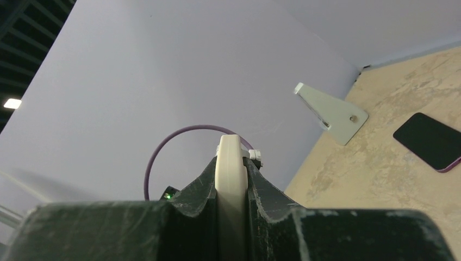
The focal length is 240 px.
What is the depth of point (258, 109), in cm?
83.3
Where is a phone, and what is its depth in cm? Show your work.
Location: (424, 135)
Opposite edges: (419, 157), (444, 124)
Size in pixels = sqrt((444 - 419)^2 + (157 - 124)^2) = 41 px
Real size: about 7.2 cm
Distance = focal length * real size / size in pixels = 240 * 7.2 / 41 = 42.1 cm
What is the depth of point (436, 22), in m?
0.53
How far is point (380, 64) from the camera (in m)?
0.75
